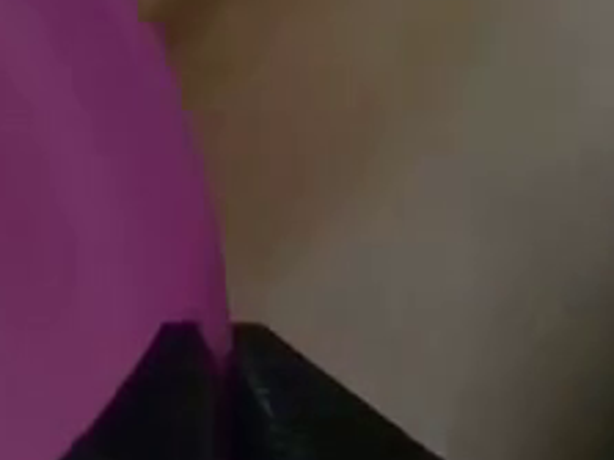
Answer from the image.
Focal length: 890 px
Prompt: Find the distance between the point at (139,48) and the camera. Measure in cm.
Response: It's 12.1 cm away.

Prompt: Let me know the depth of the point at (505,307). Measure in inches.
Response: It's 5.8 in away.

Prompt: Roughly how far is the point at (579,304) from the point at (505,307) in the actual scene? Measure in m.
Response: They're about 0.011 m apart.

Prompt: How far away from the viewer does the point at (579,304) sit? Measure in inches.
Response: It's 5.8 in away.

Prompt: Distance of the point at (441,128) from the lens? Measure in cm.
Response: The point at (441,128) sits about 13.5 cm away.

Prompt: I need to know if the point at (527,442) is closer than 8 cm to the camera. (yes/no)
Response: no

